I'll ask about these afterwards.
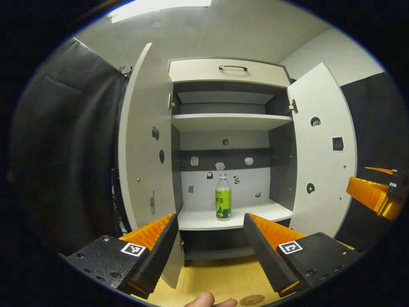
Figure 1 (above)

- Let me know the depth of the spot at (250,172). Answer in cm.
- 67.5 cm
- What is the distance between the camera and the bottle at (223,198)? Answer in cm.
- 46.5 cm
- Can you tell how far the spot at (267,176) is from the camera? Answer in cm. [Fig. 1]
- 67.9 cm
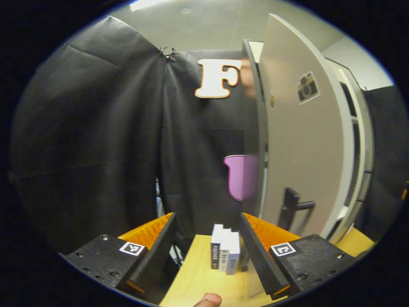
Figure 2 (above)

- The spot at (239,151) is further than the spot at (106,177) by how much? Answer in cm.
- 33.3 cm
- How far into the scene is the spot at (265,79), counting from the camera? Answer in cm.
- 29.0 cm
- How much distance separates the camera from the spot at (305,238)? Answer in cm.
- 5.6 cm
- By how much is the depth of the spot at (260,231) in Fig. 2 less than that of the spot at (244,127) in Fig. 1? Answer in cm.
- 50.9 cm
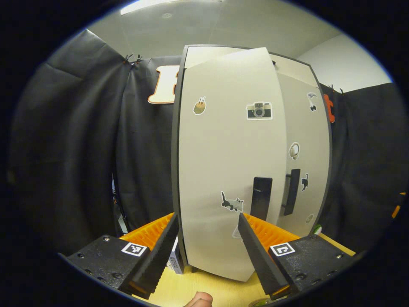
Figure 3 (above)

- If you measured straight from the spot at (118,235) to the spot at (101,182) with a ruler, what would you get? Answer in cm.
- 43.7 cm
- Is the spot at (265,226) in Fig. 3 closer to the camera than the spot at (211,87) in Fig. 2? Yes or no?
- yes
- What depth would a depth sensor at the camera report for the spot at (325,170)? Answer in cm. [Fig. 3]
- 30.7 cm
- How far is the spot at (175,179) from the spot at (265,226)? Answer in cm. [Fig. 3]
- 28.1 cm
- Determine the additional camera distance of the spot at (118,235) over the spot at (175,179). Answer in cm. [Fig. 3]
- 23.8 cm
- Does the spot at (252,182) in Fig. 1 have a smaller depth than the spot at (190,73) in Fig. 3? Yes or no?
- no
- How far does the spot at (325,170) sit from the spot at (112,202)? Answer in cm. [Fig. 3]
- 99.5 cm
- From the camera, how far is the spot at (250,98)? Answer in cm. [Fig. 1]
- 60.5 cm
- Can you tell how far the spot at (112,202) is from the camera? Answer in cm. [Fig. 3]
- 59.8 cm
